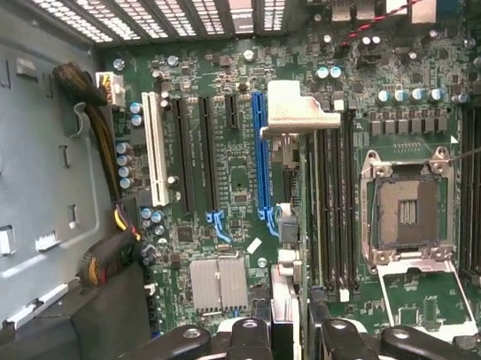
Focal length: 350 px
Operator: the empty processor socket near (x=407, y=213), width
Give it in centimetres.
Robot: 4.9
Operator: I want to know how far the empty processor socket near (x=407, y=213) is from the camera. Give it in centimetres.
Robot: 28.2
